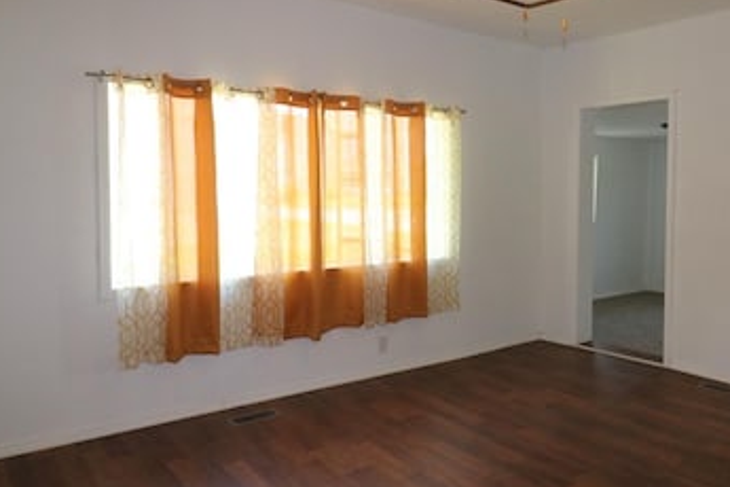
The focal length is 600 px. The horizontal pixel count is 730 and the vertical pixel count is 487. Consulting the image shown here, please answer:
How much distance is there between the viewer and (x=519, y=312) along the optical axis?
5627 mm

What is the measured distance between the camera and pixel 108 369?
391cm

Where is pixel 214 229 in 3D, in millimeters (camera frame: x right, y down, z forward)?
(-893, -89, 3966)

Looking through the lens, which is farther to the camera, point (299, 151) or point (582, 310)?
point (582, 310)

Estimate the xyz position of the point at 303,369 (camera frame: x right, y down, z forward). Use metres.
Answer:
(-0.41, 0.91, 4.53)

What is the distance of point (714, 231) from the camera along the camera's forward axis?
13.9 feet

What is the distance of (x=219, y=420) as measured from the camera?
4.08 metres

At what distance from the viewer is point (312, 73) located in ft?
14.4

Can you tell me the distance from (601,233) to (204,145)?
238 inches

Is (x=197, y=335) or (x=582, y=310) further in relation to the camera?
(x=582, y=310)

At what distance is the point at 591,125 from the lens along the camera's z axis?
5.33 m

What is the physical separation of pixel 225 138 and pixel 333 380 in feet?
6.25

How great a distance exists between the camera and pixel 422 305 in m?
4.86

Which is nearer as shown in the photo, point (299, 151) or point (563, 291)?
point (299, 151)

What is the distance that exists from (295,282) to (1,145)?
5.90ft

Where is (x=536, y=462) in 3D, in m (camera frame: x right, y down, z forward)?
(0.95, 1.21, 3.20)

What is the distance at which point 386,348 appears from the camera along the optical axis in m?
4.86

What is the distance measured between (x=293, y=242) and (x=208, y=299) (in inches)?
26.3

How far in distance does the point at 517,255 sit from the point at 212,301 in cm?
287

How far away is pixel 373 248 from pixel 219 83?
1577mm

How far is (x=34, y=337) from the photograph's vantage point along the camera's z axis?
3709 millimetres

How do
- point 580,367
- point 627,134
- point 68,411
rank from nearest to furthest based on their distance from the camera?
point 68,411, point 580,367, point 627,134

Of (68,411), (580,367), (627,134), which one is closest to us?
(68,411)
